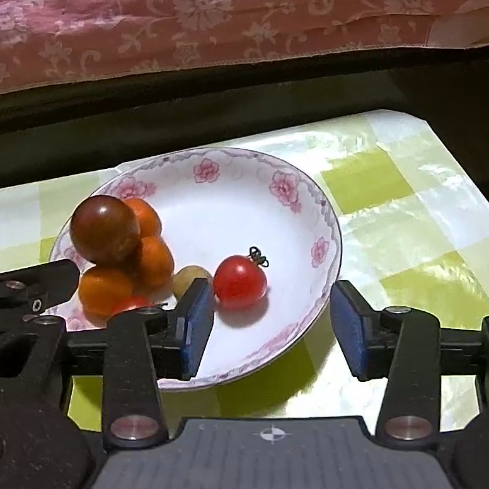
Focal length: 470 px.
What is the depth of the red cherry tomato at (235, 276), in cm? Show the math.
True span ≈ 2.9 cm
Edges: (225, 259), (251, 304)
Span in pixels = √((251 - 225)² + (304 - 259)²) = 52 px
Distance = focal length × true span / span in pixels = 470 × 2.9 / 52 = 26.2 cm
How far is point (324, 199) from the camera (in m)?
0.281
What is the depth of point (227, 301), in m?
0.250
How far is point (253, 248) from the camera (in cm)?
26.6
